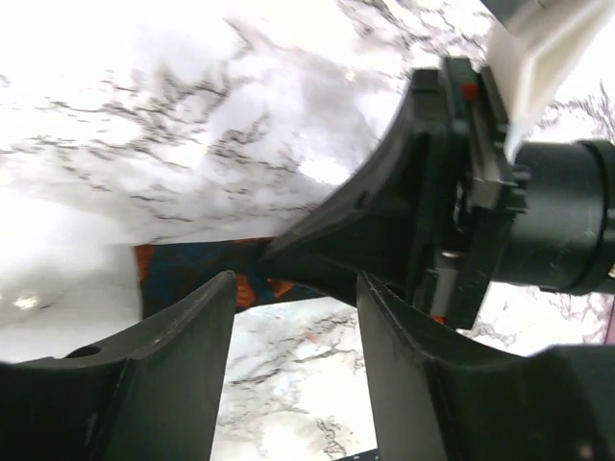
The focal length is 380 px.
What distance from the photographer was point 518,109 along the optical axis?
0.338ft

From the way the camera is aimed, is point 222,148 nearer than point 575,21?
No

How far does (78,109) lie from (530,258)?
0.188m

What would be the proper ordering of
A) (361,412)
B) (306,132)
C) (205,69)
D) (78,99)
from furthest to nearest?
1. (361,412)
2. (306,132)
3. (205,69)
4. (78,99)

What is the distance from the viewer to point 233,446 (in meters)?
0.218

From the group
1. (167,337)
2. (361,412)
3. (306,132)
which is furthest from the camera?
(361,412)

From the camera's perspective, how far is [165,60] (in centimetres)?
17.5

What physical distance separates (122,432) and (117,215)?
0.425ft

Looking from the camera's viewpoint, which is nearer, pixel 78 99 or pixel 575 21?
pixel 575 21

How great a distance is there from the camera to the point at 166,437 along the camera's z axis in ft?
0.263

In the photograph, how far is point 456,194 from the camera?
0.124 meters

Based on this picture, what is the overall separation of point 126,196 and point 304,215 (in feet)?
0.318

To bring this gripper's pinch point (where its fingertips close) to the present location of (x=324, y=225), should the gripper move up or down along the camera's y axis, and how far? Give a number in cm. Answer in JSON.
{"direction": "up", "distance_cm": 2.3}

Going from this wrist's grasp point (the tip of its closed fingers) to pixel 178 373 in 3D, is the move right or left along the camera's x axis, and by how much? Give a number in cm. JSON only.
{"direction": "left", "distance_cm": 2.4}

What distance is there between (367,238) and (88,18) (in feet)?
0.493

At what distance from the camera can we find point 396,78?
0.252 m

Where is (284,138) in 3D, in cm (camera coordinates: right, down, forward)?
(-1.4, -5.4, 21.2)

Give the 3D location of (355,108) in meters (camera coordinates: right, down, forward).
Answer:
(0.028, -0.080, 0.236)

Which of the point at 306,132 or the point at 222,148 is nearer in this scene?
the point at 222,148

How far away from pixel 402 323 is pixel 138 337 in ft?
0.204

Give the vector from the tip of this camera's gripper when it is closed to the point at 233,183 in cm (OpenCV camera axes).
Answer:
(-3.4, -4.6, 5.1)

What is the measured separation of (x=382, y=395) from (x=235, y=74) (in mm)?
167

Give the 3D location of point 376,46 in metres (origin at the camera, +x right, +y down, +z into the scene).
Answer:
(0.042, -0.121, 0.240)

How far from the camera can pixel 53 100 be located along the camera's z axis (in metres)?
0.154

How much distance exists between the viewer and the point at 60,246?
0.161m

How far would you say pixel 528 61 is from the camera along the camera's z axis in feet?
0.323

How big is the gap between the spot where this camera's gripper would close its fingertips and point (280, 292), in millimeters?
71
